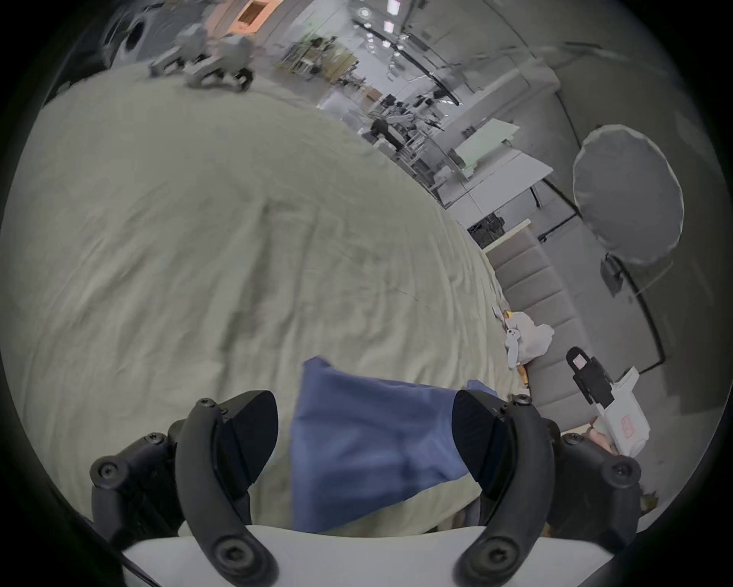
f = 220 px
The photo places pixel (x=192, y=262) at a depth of 14.7 cm.
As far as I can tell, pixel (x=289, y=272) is 21.9 cm from the camera.
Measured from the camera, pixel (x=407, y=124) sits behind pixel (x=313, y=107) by 247.9 cm.
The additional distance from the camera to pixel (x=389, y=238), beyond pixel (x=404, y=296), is 6.3 cm.
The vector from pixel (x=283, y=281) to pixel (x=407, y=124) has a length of 424.6 cm.
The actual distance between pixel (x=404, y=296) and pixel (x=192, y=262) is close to 29.8 cm.
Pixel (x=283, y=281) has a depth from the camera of 20.9 cm.
